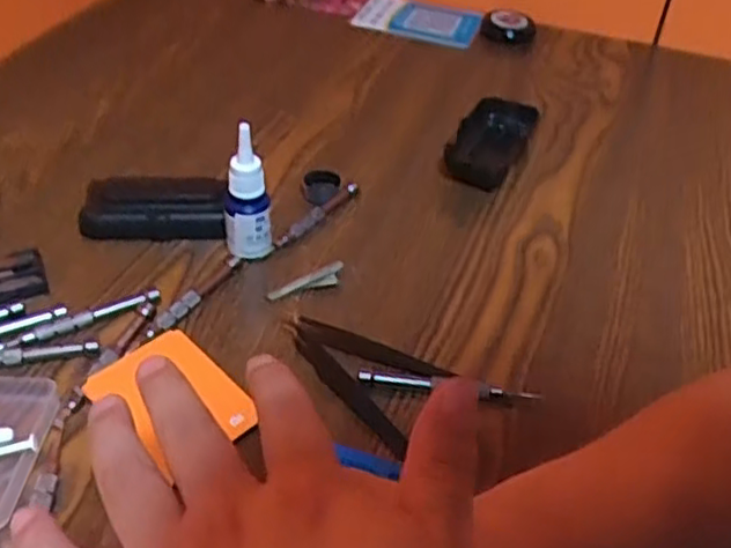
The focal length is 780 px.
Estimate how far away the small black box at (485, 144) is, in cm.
62.9
